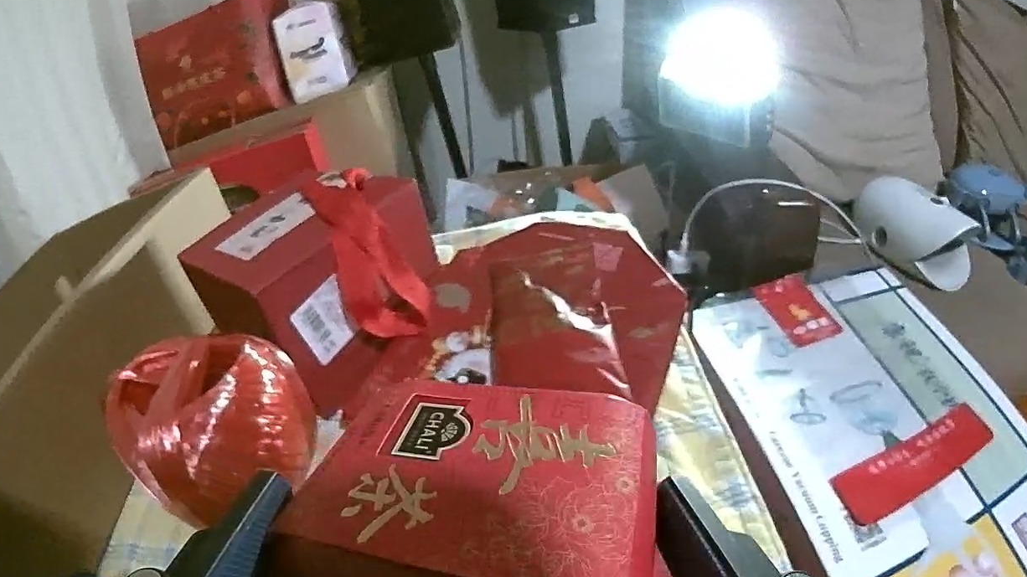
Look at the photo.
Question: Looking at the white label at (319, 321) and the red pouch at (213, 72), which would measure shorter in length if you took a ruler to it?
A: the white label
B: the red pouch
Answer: A: the white label

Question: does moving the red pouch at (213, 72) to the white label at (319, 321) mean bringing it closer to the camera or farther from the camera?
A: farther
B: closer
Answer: B: closer

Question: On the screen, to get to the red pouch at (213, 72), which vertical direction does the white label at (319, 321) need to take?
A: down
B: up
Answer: B: up

